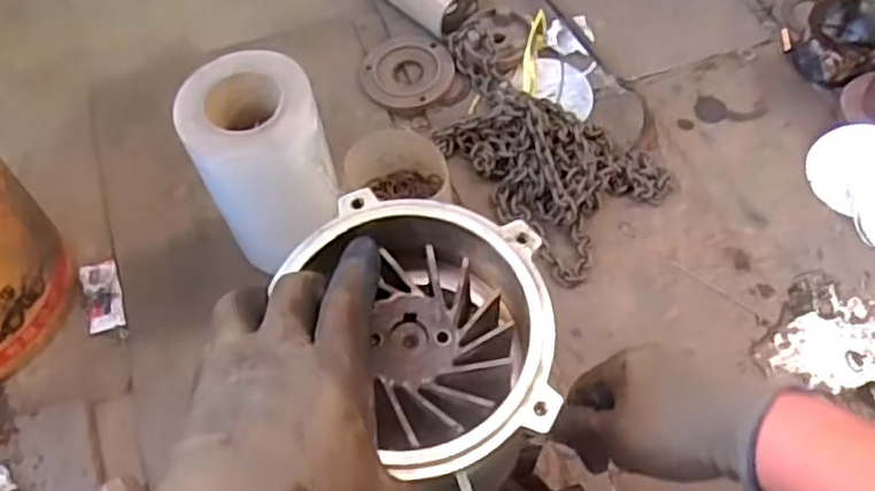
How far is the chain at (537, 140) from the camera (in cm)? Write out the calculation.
Endpoints: (463, 27), (647, 203)
Physical span ≈ 33.7 cm
Span in the image = √((647 − 463)² + (203 − 27)²) = 255 px
Focal length ≈ 740 px
Distance from the camera = focal length × physical span ÷ span in the image = 740 × 33.7 ÷ 255 = 97.8 cm
